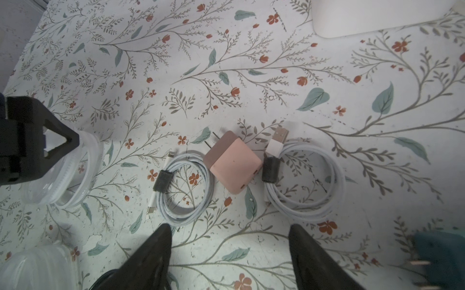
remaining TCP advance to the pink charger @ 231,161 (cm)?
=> 7.1
